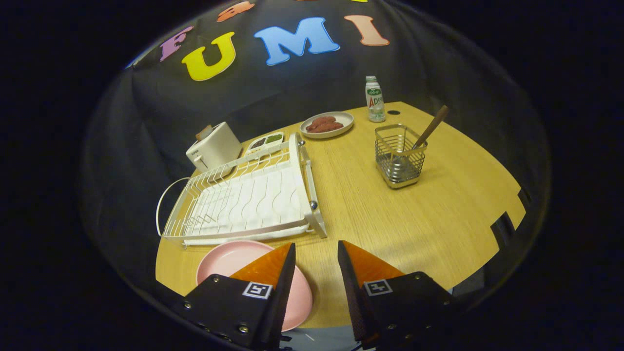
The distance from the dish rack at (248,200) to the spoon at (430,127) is 16 inches.
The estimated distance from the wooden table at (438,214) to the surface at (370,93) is 18 inches.
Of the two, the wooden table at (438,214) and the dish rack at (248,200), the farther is the dish rack.
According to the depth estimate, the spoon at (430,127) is 7 inches from the camera.
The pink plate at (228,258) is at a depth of 9 inches.
